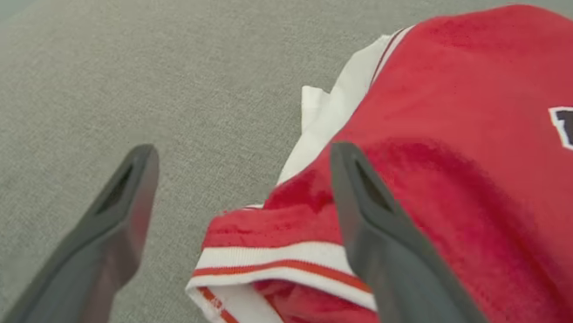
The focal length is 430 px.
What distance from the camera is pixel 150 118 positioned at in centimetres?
31.4

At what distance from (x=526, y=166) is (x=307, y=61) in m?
0.202

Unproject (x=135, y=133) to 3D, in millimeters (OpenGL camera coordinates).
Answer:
(-111, 20, -306)

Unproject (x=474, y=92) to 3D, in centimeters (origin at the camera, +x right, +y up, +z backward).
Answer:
(7.2, 2.7, -17.6)

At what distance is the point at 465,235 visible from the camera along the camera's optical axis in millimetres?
151

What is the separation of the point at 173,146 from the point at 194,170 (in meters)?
0.030

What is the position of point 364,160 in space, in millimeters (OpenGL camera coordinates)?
(18, 0, -103)

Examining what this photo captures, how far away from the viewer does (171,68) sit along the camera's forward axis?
34.9 cm

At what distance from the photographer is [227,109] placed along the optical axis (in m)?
0.307

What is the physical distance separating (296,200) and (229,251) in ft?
0.120

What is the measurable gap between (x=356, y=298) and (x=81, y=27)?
415mm

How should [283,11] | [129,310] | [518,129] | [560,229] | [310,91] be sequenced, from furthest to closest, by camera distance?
[283,11] → [310,91] → [129,310] → [518,129] → [560,229]

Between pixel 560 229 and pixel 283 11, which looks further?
pixel 283 11

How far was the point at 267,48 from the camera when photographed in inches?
13.71

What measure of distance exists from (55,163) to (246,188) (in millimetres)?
153

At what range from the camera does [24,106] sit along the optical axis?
0.351 metres

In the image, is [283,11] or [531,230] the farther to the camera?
[283,11]

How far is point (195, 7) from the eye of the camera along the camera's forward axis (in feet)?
1.357

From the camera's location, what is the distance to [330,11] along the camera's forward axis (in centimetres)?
37.5

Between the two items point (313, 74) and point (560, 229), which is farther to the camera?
point (313, 74)

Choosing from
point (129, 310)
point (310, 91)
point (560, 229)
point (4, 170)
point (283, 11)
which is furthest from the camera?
point (283, 11)

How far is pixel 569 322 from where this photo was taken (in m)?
0.139

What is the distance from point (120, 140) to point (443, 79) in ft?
0.728
